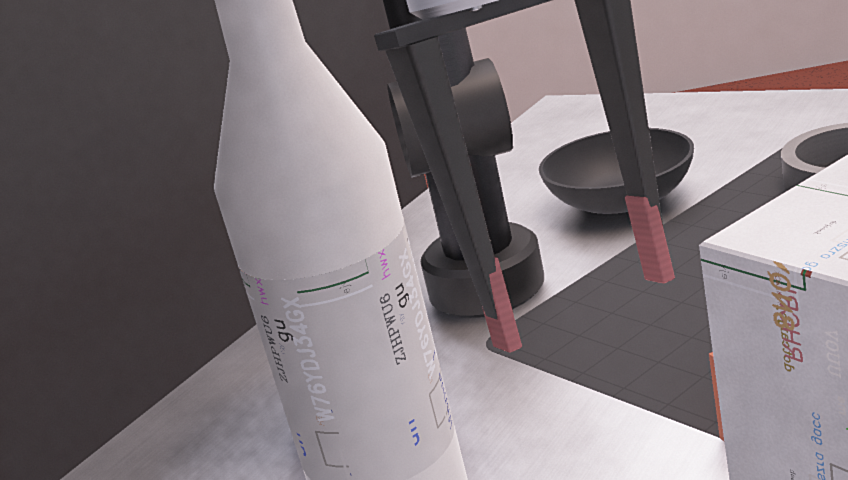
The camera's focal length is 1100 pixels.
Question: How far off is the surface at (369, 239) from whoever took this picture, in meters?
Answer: 0.459 m

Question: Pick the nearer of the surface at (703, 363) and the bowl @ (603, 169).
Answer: the surface at (703, 363)

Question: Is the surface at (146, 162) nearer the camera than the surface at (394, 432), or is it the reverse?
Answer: the surface at (394, 432)

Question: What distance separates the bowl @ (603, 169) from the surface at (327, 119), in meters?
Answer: 0.454 m

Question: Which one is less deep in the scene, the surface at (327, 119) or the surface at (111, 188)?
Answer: the surface at (327, 119)

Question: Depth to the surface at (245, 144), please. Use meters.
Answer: 0.445 m

